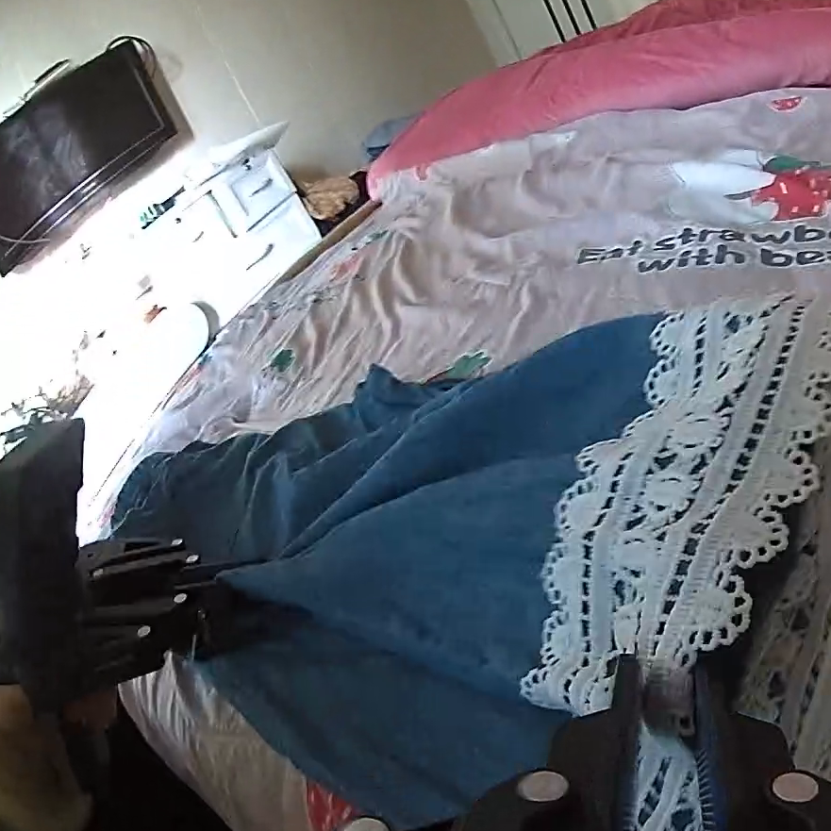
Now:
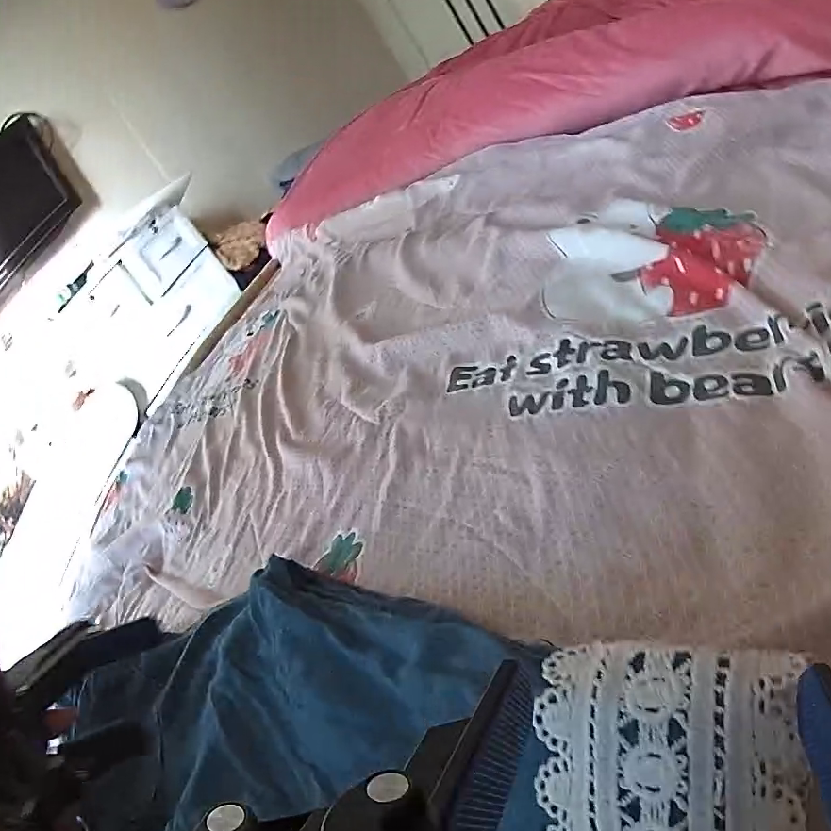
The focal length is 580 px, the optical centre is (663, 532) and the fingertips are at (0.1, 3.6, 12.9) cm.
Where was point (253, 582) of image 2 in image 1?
[358, 393]
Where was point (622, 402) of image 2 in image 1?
[738, 262]
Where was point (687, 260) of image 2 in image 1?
[789, 186]
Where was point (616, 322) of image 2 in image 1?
[730, 221]
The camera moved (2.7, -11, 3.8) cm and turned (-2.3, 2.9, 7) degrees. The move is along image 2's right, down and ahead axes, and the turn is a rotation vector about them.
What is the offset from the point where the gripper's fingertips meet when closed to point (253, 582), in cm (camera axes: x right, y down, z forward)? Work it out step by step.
Match in image 1: (358, 393)
Lens distortion: too large to triangulate
Depth by eye: about 26.0 cm
Right of the camera: about -22.6 cm
Down from the camera: about 2.8 cm
Offset = (right, down, depth) - fingertips = (-22.6, 2.8, 26.0) - (0.1, 3.6, 12.9) = (-22.7, -0.8, 13.1) cm
If I closed now, would that point be between the fingertips? no
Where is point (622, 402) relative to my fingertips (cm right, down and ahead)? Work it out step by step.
Match in image 1: (738, 262)
Lens distortion: too large to triangulate
Depth by eye: about 26.1 cm
Right of the camera: about -1.9 cm
Down from the camera: about -6.0 cm
Offset = (right, down, depth) - fingertips = (-1.9, -6.0, 26.1) - (0.1, 3.6, 12.9) = (-2.0, -9.6, 13.2) cm
If I closed now, would that point be between the fingertips? no
